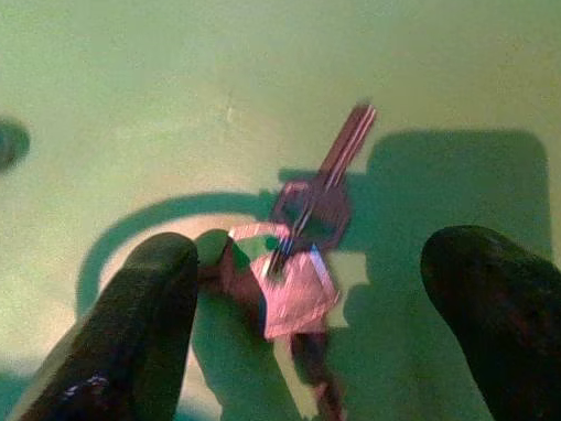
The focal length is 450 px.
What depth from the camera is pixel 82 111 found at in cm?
12.2

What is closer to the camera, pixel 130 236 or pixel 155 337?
pixel 155 337

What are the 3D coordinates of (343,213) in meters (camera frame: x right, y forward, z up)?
(0.016, 0.116, -0.001)

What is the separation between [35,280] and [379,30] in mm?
114

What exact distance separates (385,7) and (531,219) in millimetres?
72

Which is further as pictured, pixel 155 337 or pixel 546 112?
pixel 546 112

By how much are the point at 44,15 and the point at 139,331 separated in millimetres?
105

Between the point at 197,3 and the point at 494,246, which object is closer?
the point at 494,246

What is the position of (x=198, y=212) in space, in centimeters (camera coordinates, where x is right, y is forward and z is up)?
(-2.1, 11.7, -0.1)

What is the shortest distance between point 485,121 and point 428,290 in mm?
53

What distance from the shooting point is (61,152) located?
0.119 meters

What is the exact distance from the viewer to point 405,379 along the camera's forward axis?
4.14 inches

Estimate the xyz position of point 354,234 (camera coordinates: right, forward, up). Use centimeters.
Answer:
(1.9, 11.5, -0.6)

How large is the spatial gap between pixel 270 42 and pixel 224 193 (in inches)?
1.80

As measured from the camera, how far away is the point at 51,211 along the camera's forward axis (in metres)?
0.116

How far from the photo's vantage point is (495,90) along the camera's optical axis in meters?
0.126

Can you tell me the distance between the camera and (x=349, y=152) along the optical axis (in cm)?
12.0

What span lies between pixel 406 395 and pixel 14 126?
12.1cm

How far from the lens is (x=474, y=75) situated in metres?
0.126

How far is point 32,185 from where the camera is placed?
0.383ft

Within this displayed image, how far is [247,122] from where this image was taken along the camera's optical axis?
0.123 metres
